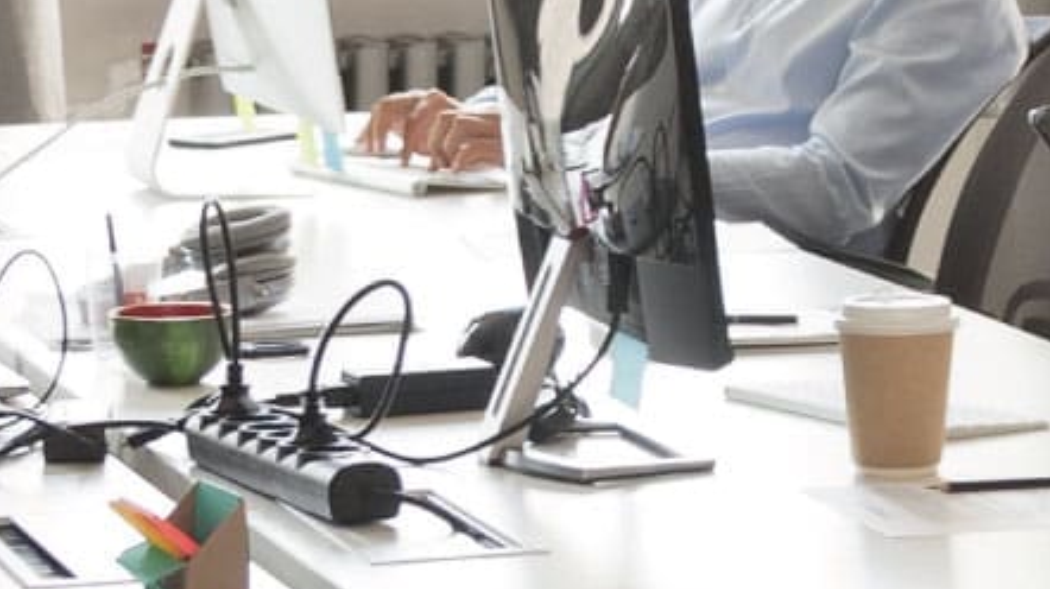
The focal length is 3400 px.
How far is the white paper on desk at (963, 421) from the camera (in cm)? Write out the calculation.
Endpoints: (731, 379), (1010, 437)
Real span ≈ 21.0 cm
Span in the image = √((1010 − 731)² + (437 − 379)²) = 285 px
Depth = focal length × real span ÷ span in the image = 3400 × 21.0 ÷ 285 = 250.5 cm
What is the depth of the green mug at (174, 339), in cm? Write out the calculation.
Endpoints: (114, 341), (222, 341)
Real span ≈ 8.3 cm
Span in the image = 222 − 114 = 108 px
Depth = focal length × real span ÷ span in the image = 3400 × 8.3 ÷ 108 = 261.3 cm
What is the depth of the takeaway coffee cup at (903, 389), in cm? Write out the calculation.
Endpoints: (896, 296), (896, 483)
Real span ≈ 12.4 cm
Span in the image = 483 − 296 = 187 px
Depth = focal length × real span ÷ span in the image = 3400 × 12.4 ÷ 187 = 225.5 cm
